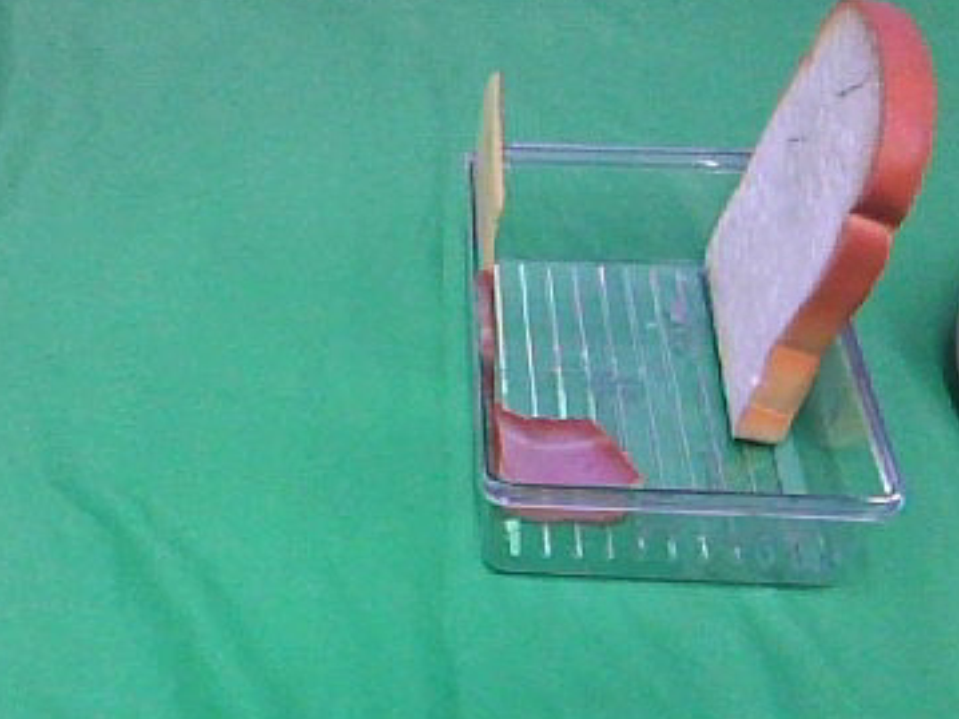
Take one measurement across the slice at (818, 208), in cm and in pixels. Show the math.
True size: about 13.8 cm
Edges: (725, 391), (913, 24)
Size in pixels = sqrt((913 - 725)^2 + (391 - 24)^2) = 412 px
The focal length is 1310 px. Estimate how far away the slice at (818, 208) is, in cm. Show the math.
Depth = focal length * true size / size in pixels = 1310 * 13.8 / 412 = 43.9 cm
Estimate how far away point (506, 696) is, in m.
0.427
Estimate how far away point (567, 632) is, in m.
0.444
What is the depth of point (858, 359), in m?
0.466
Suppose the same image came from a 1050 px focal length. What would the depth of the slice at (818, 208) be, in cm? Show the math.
Depth = focal length * true size / size in pixels = 1050 * 13.8 / 412 = 35.2 cm
